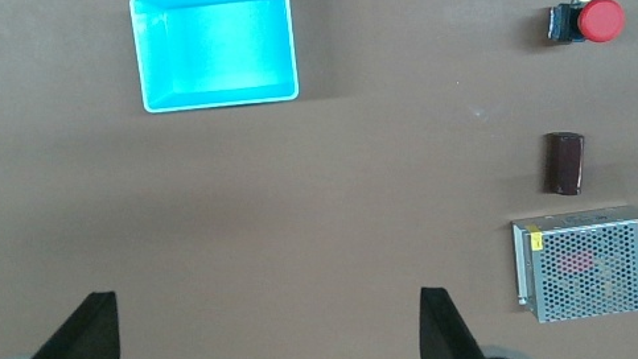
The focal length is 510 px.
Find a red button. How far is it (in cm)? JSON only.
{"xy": [600, 17], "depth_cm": 44.3}
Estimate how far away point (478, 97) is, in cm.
53.1
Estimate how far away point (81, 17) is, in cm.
53.3
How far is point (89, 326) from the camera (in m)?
0.13
